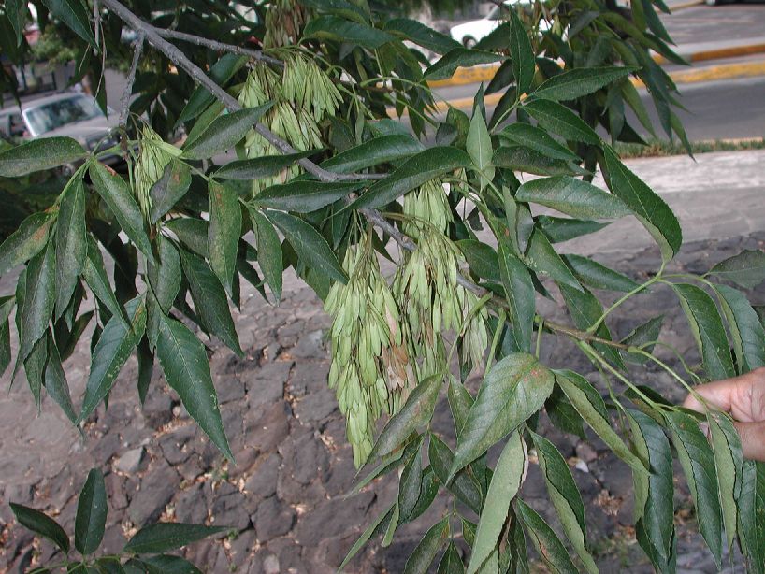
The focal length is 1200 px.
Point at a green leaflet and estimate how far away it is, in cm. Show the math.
Location: (698, 476)
Opposite edges: (679, 410), (720, 566)
Span in pixels = sqrt((720 - 679)**2 + (566 - 410)**2) = 161 px
Actual span ~ 8.2 cm
Distance = focal length * actual span / span in pixels = 1200 * 8.2 / 161 = 61.1 cm
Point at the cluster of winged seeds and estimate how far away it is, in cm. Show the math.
Location: (400, 321)
Opposite edges: (355, 464), (442, 186)
Span in pixels = sqrt((442 - 355)**2 + (464 - 186)**2) = 291 px
Actual span ~ 16.6 cm
Distance = focal length * actual span / span in pixels = 1200 * 16.6 / 291 = 68.5 cm
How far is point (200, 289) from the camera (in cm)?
70.3
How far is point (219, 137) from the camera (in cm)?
67.8
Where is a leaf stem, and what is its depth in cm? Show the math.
Location: (623, 300)
Opposite edges: (587, 329), (660, 272)
Span in pixels = sqrt((660 - 587)**2 + (329 - 272)**2) = 93 px
Actual span ~ 5.0 cm
Distance = focal length * actual span / span in pixels = 1200 * 5.0 / 93 = 64.5 cm
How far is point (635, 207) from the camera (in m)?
0.63
